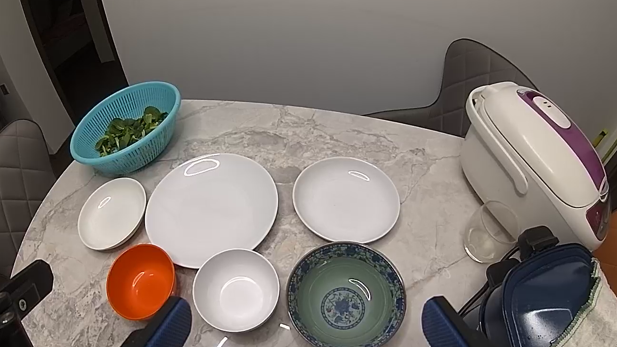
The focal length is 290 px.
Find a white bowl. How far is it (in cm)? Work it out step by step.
Pixel: (237, 287)
Opposite edges: (236, 248), (236, 332)
Size in pixels = 332 − 248 = 84 px
Physical size ≈ 11.3 cm
Distance = focal length × physical size / size in pixels = 290 × 11.3 / 84 = 39.0 cm
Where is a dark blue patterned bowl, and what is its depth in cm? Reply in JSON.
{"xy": [345, 295], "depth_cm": 38.5}
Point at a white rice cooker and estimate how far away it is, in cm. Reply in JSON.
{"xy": [525, 156], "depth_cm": 32.6}
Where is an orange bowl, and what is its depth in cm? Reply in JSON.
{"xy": [142, 276], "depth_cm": 38.6}
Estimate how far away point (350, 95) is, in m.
1.003
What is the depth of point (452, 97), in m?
0.837
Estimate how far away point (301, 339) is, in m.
0.359
